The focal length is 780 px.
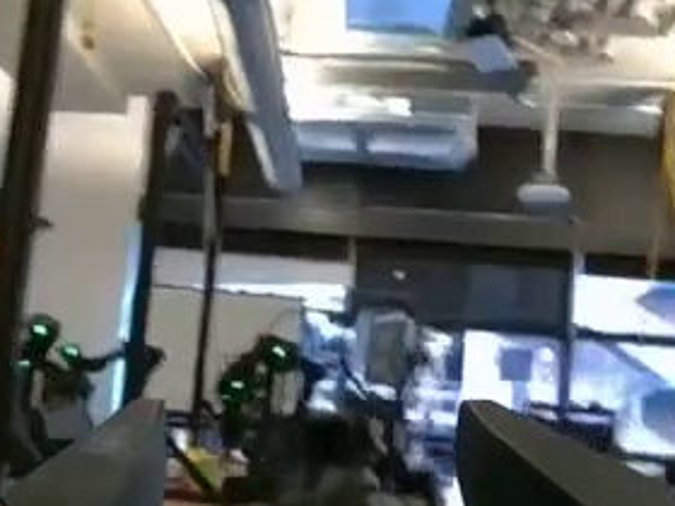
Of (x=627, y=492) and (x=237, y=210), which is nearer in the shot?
(x=627, y=492)

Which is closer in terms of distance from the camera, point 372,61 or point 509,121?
point 372,61

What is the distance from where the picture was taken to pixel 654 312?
4.106 metres

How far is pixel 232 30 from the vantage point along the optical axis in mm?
3014

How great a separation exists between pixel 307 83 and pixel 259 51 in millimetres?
615

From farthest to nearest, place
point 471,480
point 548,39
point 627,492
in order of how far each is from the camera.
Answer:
point 548,39 > point 471,480 > point 627,492

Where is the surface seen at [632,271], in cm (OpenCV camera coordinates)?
(149.0, 10.1, 416.8)

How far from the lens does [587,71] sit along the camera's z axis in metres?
3.831

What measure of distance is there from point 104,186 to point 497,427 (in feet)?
12.072

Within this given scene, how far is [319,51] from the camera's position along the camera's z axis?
3.668 metres

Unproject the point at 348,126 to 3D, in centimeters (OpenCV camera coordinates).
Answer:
(4.2, -64.9, 414.7)

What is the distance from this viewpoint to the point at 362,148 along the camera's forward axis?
416.3 cm

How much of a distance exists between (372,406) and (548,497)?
1.632ft

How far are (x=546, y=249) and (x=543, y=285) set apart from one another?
0.629 feet

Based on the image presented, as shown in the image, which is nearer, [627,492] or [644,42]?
[627,492]

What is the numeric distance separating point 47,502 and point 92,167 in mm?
3742

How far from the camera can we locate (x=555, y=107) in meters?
4.081

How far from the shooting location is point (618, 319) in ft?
13.429

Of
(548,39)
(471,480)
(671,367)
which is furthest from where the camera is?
(671,367)

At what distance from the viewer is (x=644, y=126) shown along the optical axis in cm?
425.1

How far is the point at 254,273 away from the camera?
162.91 inches

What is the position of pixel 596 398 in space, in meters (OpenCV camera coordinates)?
(1.277, 0.732, 4.003)

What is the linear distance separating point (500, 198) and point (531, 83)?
661 millimetres
